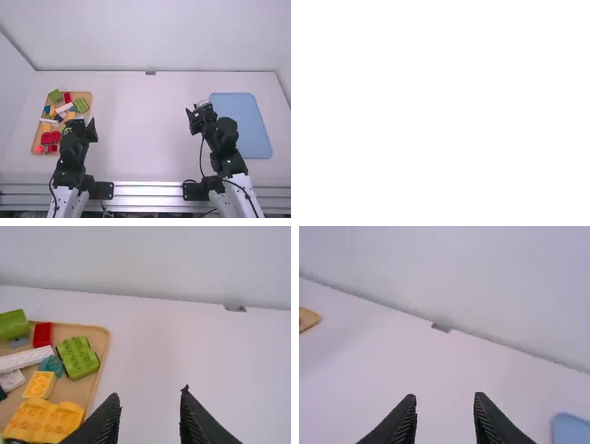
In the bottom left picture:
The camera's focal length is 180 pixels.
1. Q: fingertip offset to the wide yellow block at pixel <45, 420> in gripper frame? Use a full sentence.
Expressed in the hand's own frame, the displacement to the wide yellow block at pixel <45, 420> is 14.9 cm left, 14.5 cm down and 10.3 cm forward.
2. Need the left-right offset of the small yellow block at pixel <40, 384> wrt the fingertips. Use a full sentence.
The side-to-side move that centers the gripper on the small yellow block at pixel <40, 384> is 18.2 cm left.
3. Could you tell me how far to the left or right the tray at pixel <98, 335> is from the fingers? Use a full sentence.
Centering the tool tip on the tray at pixel <98, 335> calls for a sideways translation of 11.8 cm left.
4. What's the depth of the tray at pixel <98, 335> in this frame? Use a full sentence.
The tray at pixel <98, 335> lies at roughly 41.2 cm from the camera.
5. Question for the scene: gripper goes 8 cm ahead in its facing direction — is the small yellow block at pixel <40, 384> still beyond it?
yes
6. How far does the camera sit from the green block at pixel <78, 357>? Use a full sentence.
From the viewpoint of this photo, the green block at pixel <78, 357> is 34.1 cm away.
